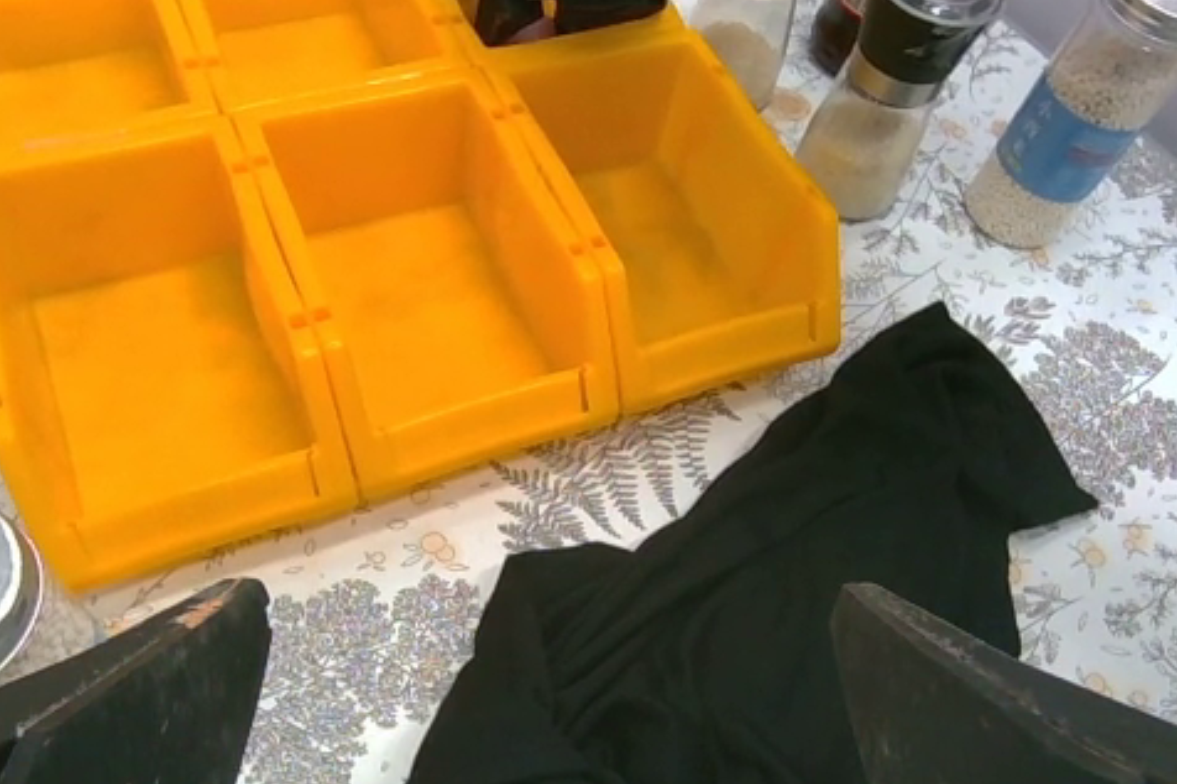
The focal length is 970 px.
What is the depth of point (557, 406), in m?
0.428
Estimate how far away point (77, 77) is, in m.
0.529
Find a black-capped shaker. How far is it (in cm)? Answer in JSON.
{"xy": [893, 72], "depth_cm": 47.7}
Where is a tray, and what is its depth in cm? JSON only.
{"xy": [161, 382], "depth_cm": 44.4}
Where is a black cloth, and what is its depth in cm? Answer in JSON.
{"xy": [777, 604], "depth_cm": 41.3}
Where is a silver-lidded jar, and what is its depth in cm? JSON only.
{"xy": [1096, 95], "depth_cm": 47.7}
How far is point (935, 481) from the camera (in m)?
0.438
